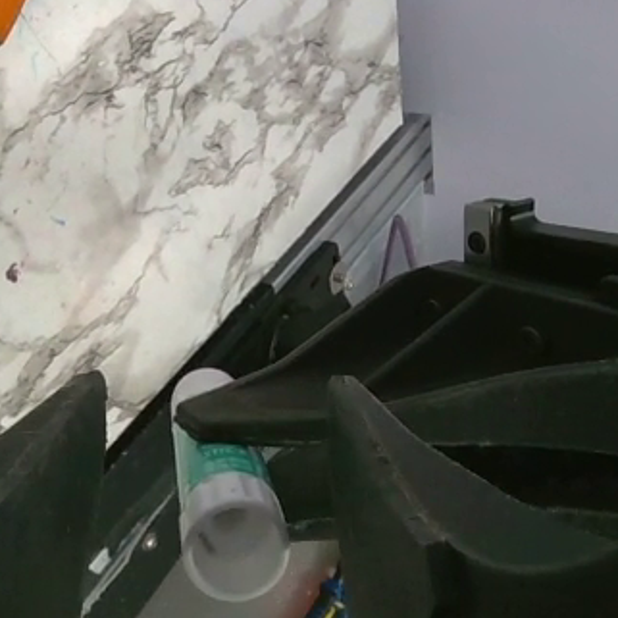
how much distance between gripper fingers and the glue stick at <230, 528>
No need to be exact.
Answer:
1 inch
